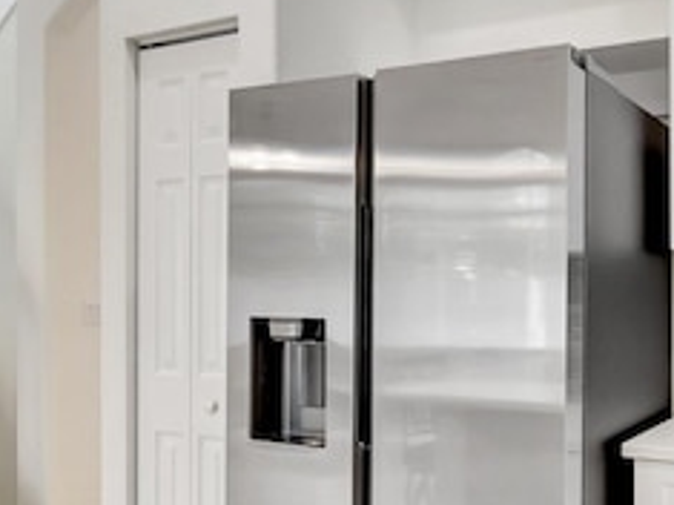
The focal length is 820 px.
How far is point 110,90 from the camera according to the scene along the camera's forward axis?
112 inches

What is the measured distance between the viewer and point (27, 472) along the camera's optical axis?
3.87 metres

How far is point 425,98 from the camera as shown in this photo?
6.15ft

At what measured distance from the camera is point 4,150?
4543mm

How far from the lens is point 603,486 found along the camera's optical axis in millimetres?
1783

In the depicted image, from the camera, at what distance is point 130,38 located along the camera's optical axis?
2.80 meters

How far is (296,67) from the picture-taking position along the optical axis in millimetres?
2467

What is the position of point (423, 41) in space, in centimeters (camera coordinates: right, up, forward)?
(32, 74, 292)

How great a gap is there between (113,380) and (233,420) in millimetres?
748

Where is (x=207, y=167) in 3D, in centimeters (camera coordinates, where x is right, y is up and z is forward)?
(-37, 25, 266)

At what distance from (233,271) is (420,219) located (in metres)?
0.57

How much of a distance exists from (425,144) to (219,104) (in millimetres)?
971

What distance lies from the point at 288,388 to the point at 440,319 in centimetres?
55

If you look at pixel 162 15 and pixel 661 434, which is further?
pixel 162 15

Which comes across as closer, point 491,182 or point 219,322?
point 491,182

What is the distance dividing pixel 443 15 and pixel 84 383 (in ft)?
7.48

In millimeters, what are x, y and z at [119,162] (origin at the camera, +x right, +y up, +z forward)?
(-657, 278, 2812)

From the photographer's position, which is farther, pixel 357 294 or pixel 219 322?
pixel 219 322

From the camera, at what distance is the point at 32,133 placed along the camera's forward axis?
12.8 ft

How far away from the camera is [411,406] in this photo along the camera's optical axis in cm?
187

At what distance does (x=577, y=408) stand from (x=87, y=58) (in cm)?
305
